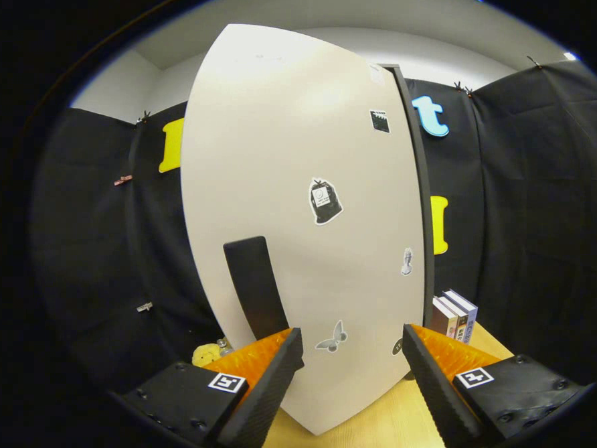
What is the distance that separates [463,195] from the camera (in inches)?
30.16

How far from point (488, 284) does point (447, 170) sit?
69.0 centimetres

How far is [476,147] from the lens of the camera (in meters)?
0.72

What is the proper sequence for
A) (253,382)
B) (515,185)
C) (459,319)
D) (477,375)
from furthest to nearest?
(515,185) → (459,319) → (253,382) → (477,375)

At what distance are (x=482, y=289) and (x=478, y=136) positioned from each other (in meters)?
0.91

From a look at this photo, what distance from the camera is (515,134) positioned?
1.631 ft

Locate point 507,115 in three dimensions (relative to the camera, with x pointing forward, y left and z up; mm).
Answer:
(495, -840, 586)

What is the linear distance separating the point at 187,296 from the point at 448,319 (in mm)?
963

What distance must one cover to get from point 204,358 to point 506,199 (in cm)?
141.8

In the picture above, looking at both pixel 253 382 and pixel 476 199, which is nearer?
pixel 253 382

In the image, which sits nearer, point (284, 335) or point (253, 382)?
point (253, 382)

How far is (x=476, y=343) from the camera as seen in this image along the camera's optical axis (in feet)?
1.48

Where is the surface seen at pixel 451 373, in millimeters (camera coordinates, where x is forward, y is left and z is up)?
(59, -65, -81)

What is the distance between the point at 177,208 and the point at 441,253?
1166 millimetres

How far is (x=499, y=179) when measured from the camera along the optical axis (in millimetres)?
656

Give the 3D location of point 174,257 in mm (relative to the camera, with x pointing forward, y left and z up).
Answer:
(810, 533, -145)

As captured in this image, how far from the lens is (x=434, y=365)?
0.232 ft

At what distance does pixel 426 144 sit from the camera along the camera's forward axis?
0.79 m

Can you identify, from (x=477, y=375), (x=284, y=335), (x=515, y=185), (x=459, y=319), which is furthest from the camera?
(x=515, y=185)

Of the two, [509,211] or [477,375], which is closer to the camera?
[477,375]

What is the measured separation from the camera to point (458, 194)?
0.77 meters

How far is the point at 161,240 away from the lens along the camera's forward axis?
804mm

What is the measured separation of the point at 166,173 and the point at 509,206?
4.974ft
